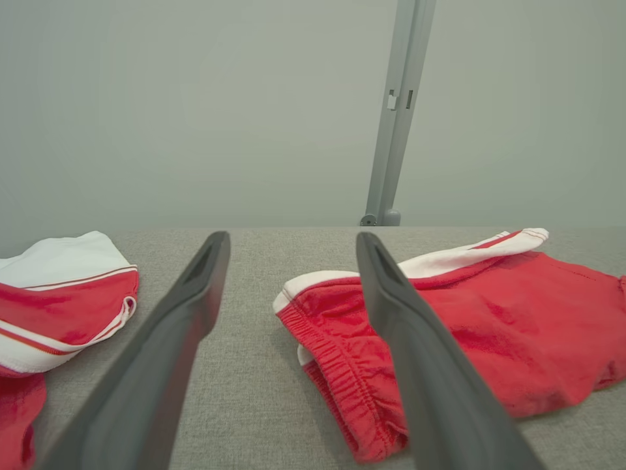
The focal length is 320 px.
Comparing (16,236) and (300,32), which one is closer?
(300,32)

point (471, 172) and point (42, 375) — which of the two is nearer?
point (42, 375)

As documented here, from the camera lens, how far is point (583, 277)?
1.027 feet

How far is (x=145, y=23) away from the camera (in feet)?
1.61

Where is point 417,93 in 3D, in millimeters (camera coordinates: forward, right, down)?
(625, 203, -276)

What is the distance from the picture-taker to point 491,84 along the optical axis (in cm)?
63.4

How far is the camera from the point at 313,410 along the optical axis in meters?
0.19

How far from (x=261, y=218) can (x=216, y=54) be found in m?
0.33

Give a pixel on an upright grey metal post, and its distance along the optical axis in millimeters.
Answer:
(398, 111), 638 millimeters

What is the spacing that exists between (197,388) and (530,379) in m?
0.19

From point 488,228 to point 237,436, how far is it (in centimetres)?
40.3

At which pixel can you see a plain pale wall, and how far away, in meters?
[126,97], 0.542 meters

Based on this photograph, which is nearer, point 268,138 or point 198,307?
point 198,307

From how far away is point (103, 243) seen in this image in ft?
1.08

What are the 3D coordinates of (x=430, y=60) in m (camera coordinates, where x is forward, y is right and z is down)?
(0.598, 0.219, -0.325)

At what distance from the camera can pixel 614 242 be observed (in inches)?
16.91

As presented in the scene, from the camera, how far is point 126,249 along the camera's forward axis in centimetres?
33.2

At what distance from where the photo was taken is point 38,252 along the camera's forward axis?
29.7 cm

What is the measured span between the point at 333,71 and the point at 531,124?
436 mm
